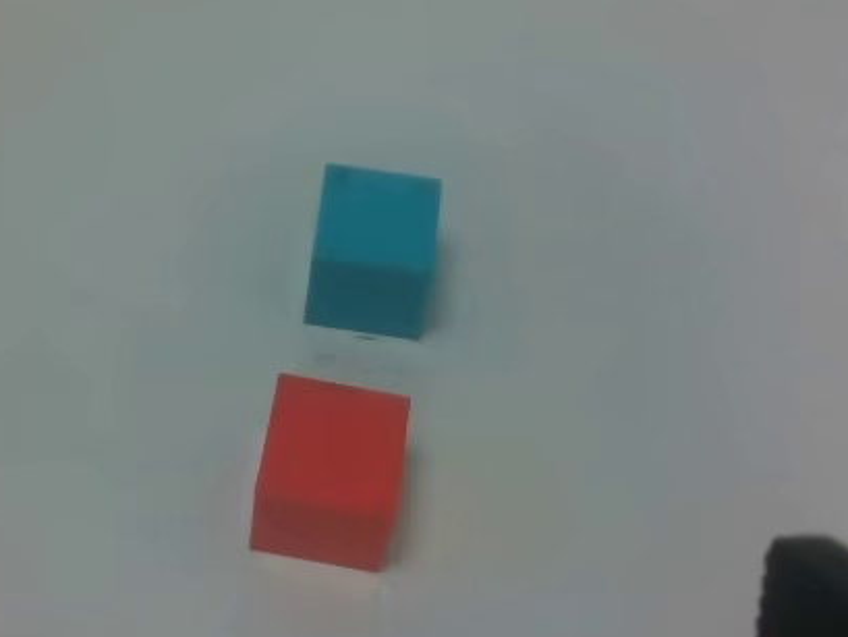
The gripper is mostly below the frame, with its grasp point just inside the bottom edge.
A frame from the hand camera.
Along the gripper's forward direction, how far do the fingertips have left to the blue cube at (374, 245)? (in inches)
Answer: approximately 11.2 in
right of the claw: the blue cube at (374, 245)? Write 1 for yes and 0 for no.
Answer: 1
